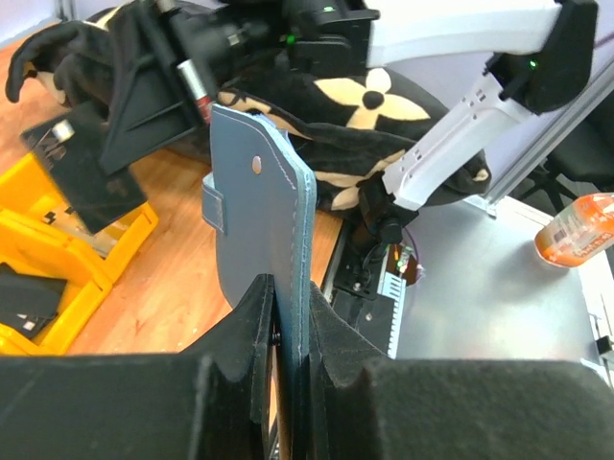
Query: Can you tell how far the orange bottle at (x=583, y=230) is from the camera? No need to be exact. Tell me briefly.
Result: 0.78 m, roughly.
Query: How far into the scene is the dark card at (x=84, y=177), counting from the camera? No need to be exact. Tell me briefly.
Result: 0.30 m.
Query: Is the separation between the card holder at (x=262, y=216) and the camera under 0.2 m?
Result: yes
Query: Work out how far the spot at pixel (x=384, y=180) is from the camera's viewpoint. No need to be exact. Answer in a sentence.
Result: The depth is 0.60 m.
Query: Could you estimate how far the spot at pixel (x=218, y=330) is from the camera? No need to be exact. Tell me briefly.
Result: Around 0.09 m.
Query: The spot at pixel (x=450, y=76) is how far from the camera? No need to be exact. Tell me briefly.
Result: Close to 0.79 m.
